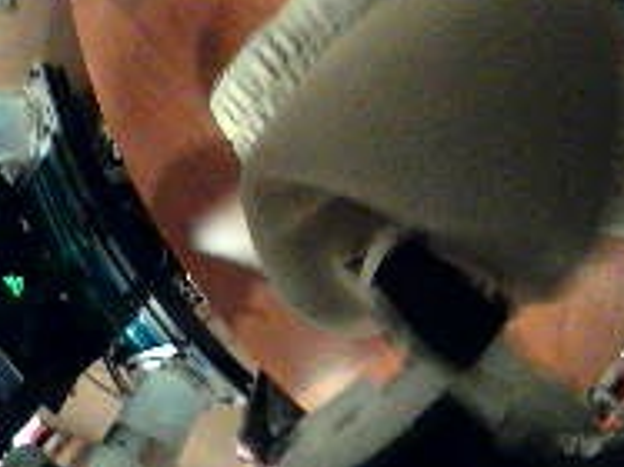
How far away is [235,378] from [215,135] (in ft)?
1.163

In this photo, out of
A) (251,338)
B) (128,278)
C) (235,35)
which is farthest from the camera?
(128,278)

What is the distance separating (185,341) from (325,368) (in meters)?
0.197

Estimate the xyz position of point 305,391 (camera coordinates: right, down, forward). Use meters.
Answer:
(-0.007, 0.178, 0.267)

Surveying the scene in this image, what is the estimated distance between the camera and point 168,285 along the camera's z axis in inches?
13.18

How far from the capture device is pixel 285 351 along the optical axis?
24.4cm

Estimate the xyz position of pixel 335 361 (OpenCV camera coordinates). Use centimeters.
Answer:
(2.3, 12.9, 24.7)

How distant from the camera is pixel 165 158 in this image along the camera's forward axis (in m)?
0.182

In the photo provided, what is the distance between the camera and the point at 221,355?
0.363m

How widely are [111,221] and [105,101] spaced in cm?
17.1

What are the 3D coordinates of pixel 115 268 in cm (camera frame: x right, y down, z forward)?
(-26.3, 6.3, 29.3)

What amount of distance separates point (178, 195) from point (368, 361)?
235 mm

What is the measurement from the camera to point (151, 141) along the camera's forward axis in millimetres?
177

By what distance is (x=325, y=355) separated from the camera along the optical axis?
9.58 inches

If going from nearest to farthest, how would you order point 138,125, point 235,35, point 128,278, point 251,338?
point 235,35, point 138,125, point 251,338, point 128,278

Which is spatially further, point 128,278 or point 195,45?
point 128,278

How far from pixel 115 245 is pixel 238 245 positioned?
0.209 meters

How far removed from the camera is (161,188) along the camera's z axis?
0.191 metres

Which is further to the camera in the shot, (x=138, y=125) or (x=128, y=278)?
(x=128, y=278)

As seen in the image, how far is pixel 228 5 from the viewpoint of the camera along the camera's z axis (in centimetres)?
13.3

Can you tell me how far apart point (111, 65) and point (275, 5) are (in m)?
0.161

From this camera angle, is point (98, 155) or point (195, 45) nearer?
point (195, 45)

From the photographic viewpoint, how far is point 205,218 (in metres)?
0.198
